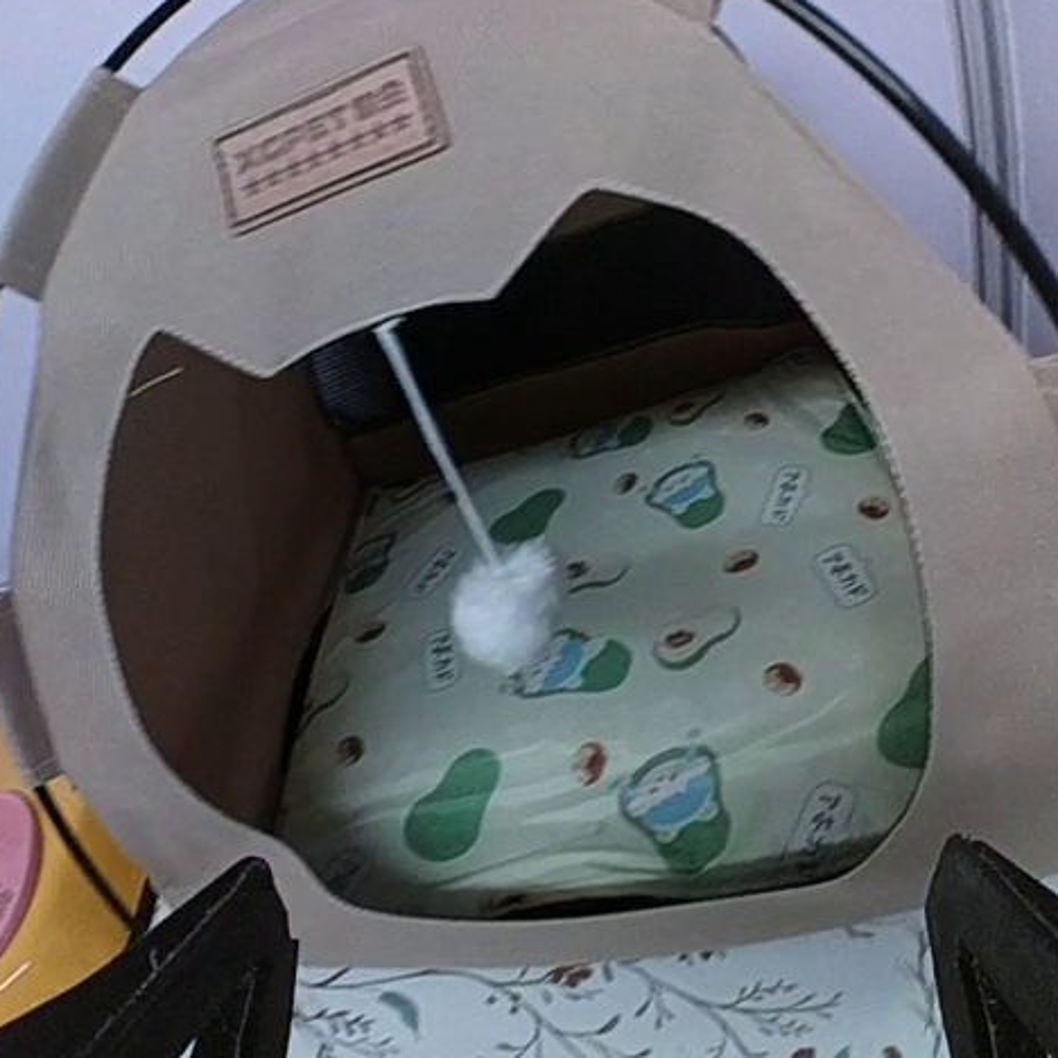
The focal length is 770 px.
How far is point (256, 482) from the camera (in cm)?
37.1
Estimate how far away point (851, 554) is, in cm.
36.4
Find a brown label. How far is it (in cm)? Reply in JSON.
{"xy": [376, 120], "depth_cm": 17.5}
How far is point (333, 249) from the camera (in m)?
0.185
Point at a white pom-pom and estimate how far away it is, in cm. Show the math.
Pixel: (505, 604)
Edges: (486, 663), (526, 543)
Apparent span = sqrt((526 - 486)**2 + (663 - 543)**2) = 126 px
Actual span ~ 4.0 cm
Depth = focal length * actual span / apparent span = 770 * 4.0 / 126 = 24.4 cm
